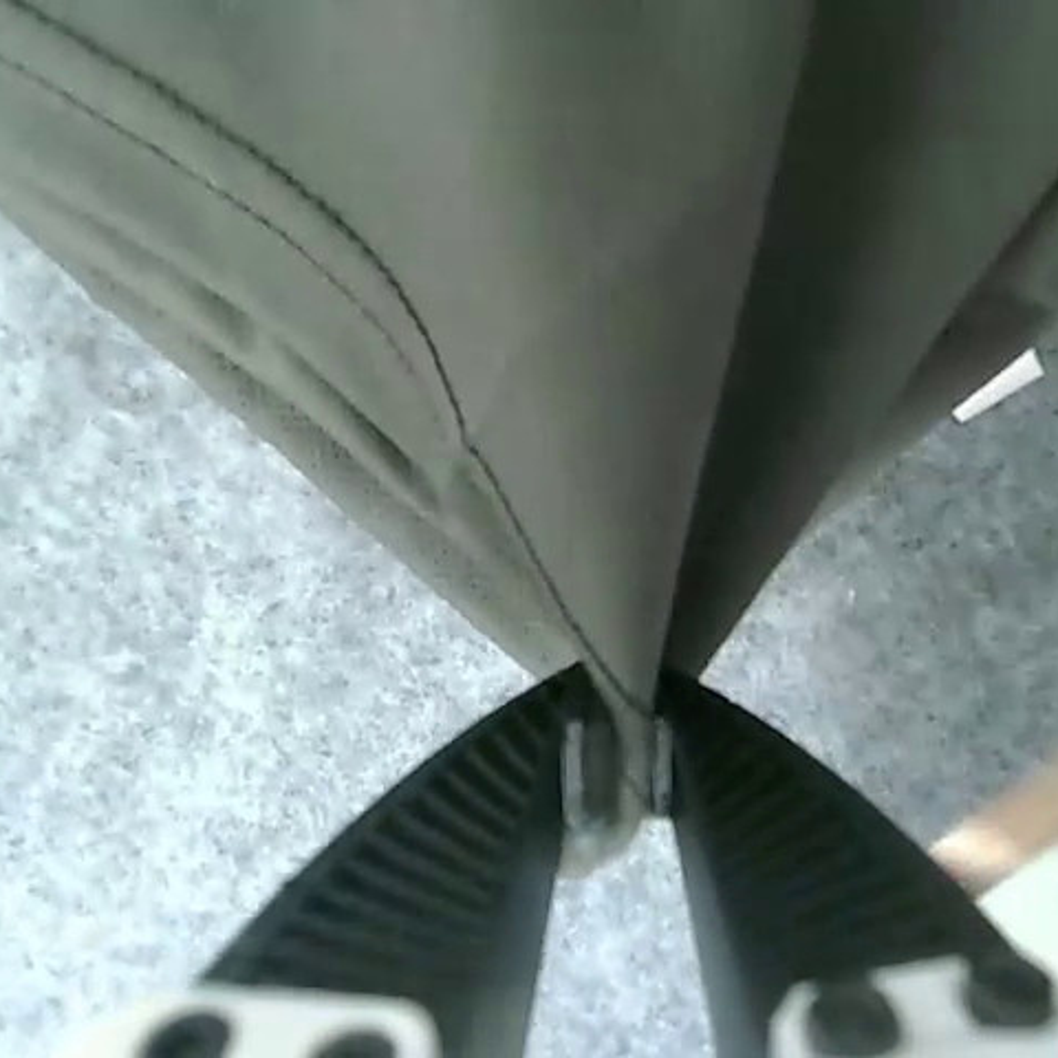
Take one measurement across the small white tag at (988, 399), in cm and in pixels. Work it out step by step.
True size ≈ 1.4 cm
Opposite edges: (959, 423), (1038, 359)
Size in the image = sqrt((1038 - 959)^2 + (423 - 359)^2) = 102 px
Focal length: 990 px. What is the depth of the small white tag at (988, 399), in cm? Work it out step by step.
Distance from the camera = focal length * true size / size in the image = 990 * 1.4 / 102 = 13.6 cm
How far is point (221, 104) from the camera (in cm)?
12.4
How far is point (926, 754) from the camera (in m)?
0.167
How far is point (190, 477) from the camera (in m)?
0.151
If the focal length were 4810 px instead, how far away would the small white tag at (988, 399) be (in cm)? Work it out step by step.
Distance from the camera = focal length * true size / size in the image = 4810 * 1.4 / 102 = 66.0 cm
